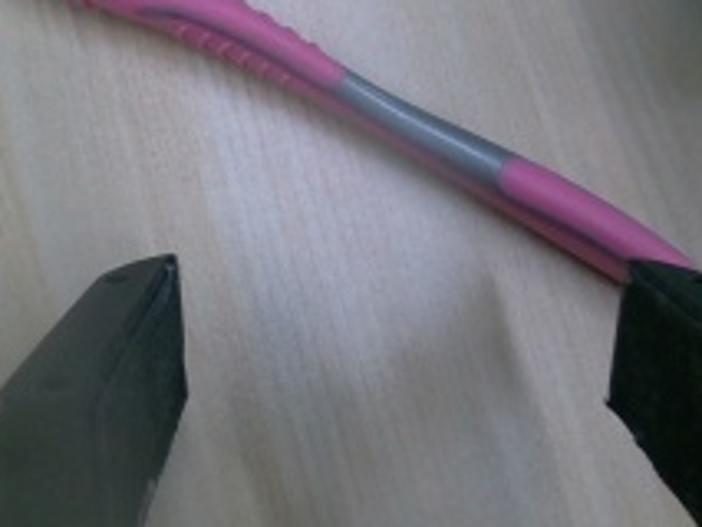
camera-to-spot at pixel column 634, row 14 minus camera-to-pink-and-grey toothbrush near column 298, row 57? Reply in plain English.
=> Around 2.6 centimetres deeper.
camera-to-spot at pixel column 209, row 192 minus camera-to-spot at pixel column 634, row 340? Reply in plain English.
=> Around 3.0 centimetres deeper.
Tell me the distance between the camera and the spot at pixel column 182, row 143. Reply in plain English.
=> 12.3 centimetres, roughly.
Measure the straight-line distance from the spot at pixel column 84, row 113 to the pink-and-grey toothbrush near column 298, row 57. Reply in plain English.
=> About 3.8 centimetres apart.
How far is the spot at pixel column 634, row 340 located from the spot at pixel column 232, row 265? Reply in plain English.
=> That's roughly 6.5 centimetres.
